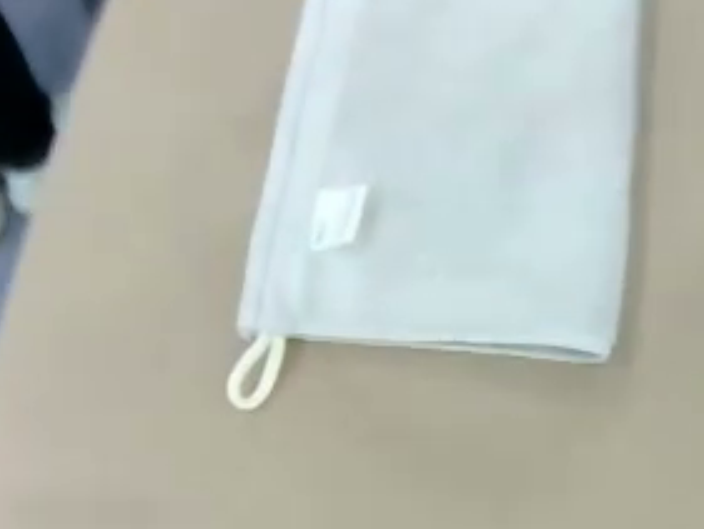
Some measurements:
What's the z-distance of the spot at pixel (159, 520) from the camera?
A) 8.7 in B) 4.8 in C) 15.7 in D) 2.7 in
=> C) 15.7 in
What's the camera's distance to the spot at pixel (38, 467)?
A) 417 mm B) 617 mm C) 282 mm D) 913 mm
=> A) 417 mm
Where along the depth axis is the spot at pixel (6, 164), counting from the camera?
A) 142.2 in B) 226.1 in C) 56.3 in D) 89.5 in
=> C) 56.3 in
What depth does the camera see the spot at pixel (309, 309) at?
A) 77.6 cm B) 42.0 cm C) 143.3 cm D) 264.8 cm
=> B) 42.0 cm
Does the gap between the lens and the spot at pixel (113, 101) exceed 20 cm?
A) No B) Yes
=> B) Yes
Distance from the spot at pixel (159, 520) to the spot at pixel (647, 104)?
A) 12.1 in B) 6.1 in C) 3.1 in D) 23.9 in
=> A) 12.1 in
